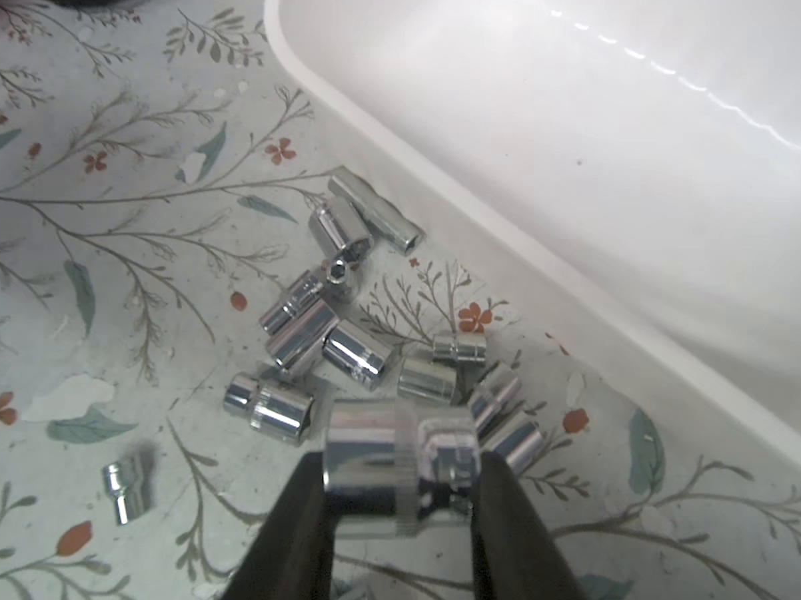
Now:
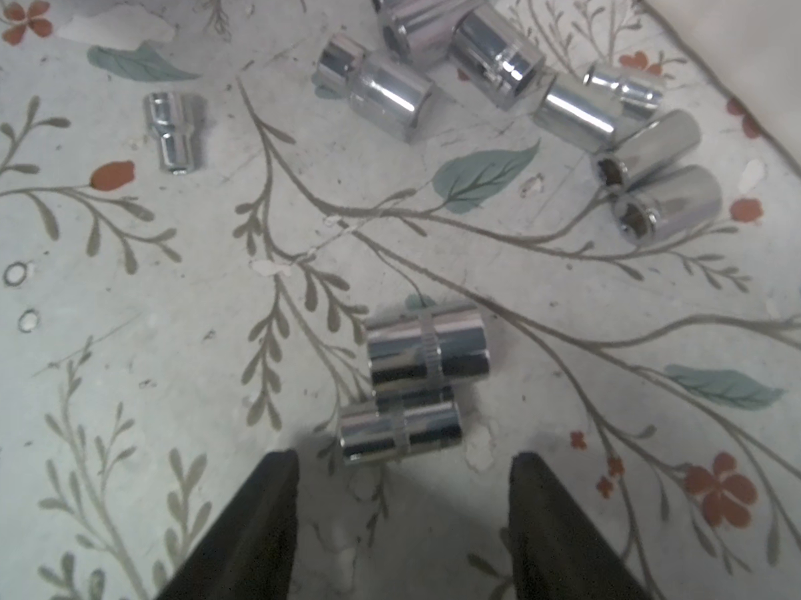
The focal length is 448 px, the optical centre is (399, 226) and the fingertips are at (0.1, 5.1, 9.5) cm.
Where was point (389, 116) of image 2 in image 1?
[282, 432]
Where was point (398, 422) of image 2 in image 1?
out of view
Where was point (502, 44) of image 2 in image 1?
[360, 349]
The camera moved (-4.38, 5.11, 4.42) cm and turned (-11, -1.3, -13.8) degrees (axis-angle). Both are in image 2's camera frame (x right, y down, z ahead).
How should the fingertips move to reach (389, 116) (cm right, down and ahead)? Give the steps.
Same point in image 1: (282, 432)
Lens distortion: small, but non-square pixels can throw off triangulation
Depth by eye ≈ 11.4 cm
Right of the camera ≈ -0.2 cm
Down from the camera ≈ -2.6 cm
Offset = (right, down, depth) - fingertips = (-0.2, -2.6, 11.4) - (0.1, 5.1, 9.5) = (-0.3, -7.7, 1.9) cm
Between the fingers? no
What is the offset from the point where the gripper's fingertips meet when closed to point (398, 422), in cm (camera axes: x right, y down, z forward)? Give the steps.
Same point in image 1: out of view, so can't triangulate
Depth by eye ≈ 9.6 cm
Right of the camera ≈ 0.0 cm
Down from the camera ≈ 3.9 cm
Offset = (right, down, depth) - fingertips = (0.0, 3.9, 9.6) - (0.1, 5.1, 9.5) = (-0.1, -1.2, 0.1) cm
Between the fingers? maybe
